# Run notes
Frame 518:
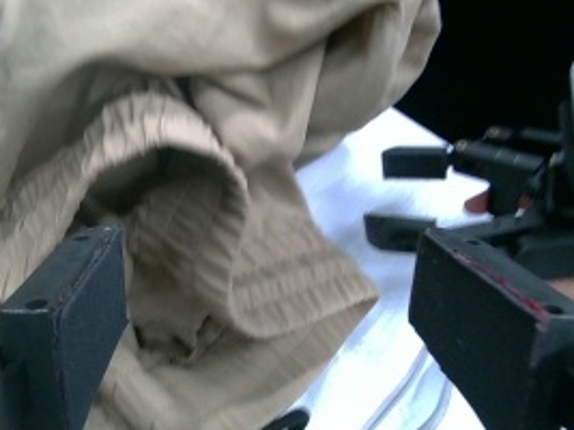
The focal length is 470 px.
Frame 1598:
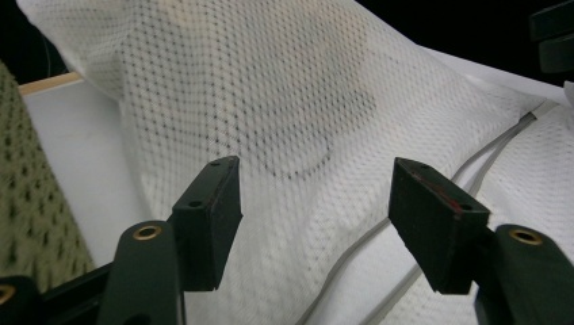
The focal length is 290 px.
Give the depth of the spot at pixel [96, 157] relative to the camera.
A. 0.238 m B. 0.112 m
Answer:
A
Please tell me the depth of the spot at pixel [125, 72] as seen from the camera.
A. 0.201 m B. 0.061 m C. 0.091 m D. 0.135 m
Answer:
A
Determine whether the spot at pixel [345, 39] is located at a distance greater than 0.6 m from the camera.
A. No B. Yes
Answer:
A
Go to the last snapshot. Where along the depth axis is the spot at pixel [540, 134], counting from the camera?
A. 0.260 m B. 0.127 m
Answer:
A
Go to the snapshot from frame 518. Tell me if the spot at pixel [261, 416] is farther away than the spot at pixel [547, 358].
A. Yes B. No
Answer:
A
